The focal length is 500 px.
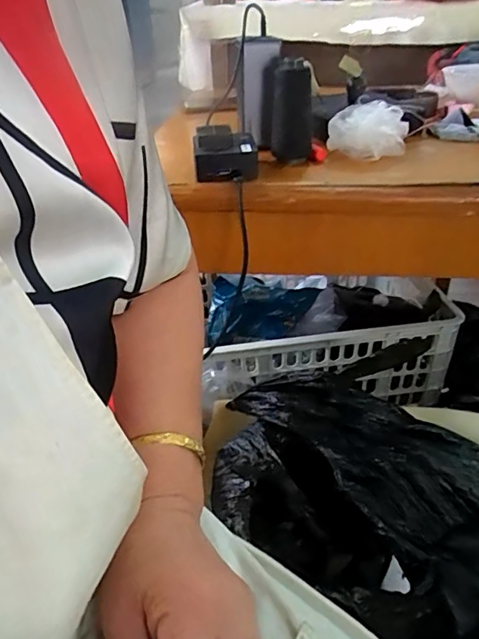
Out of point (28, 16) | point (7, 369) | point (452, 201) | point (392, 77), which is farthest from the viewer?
point (392, 77)

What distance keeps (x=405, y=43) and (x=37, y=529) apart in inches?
44.43

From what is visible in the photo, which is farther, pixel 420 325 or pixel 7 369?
pixel 420 325

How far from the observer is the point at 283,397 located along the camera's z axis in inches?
27.65

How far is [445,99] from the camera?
82.9 cm

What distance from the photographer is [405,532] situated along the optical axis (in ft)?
1.796

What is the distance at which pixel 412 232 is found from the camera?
578 mm

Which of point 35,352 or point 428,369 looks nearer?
point 35,352

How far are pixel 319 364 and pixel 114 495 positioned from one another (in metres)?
0.684

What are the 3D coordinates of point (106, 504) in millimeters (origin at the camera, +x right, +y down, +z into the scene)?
(-58, 80, 219)

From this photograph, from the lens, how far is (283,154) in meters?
0.603

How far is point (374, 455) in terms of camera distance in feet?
2.146

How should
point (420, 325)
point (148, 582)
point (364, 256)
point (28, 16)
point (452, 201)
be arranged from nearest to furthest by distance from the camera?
point (28, 16), point (148, 582), point (452, 201), point (364, 256), point (420, 325)

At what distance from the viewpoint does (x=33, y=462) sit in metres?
0.187

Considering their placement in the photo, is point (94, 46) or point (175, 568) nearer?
point (94, 46)

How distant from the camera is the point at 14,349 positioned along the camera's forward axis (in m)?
0.174

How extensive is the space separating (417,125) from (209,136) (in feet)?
1.001

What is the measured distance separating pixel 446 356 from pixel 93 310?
821 mm

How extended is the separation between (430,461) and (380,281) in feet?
1.862

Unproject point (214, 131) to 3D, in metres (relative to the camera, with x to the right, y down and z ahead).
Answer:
(-0.029, -0.215, 0.576)

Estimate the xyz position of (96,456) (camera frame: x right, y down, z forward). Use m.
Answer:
(-0.059, 0.057, 0.209)

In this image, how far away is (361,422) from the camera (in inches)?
25.86

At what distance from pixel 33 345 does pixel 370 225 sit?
0.481 m
